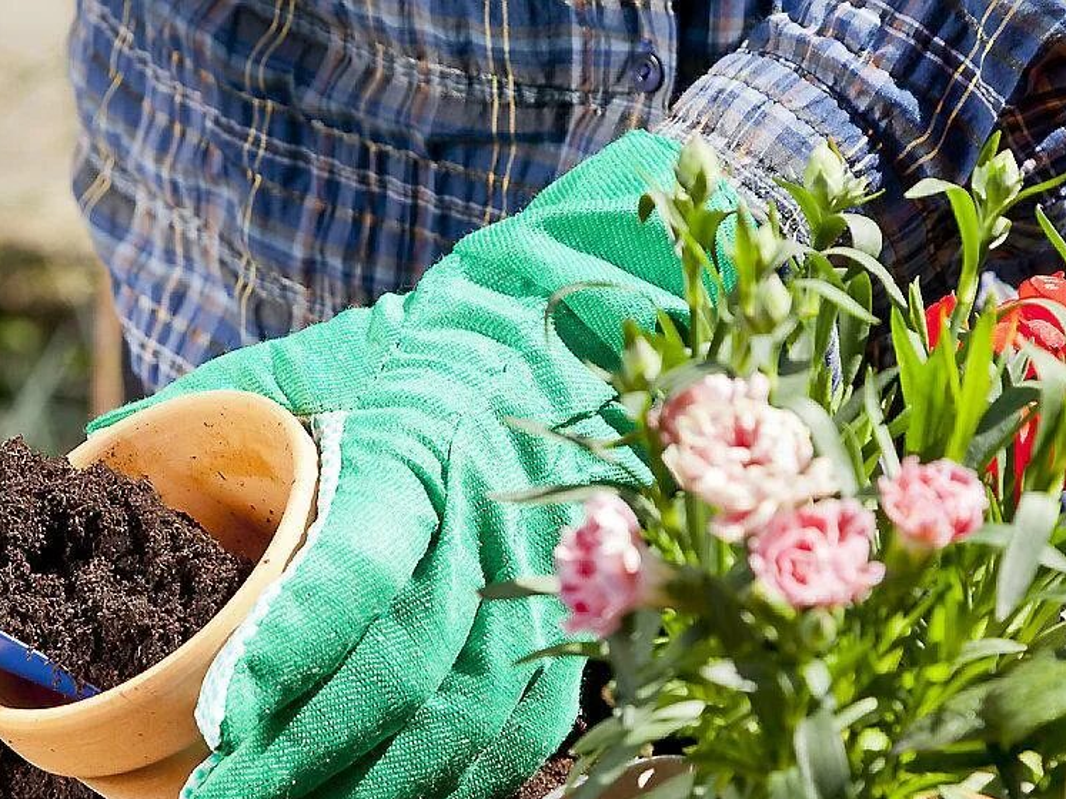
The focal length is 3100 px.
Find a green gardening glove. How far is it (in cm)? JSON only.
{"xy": [427, 534], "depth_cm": 87.8}
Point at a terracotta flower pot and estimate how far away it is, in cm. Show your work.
Location: (156, 705)
Endpoints: (87, 782), (259, 397)
Span in the image = √((259 − 87)² + (782 − 397)²) = 422 px
Physical span ≈ 12.2 cm
Distance = focal length × physical span ÷ span in the image = 3100 × 12.2 ÷ 422 = 89.6 cm
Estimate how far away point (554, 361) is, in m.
0.903
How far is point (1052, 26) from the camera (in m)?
0.934
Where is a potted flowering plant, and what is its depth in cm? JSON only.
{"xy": [845, 608], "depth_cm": 69.5}
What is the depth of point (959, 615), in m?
0.712
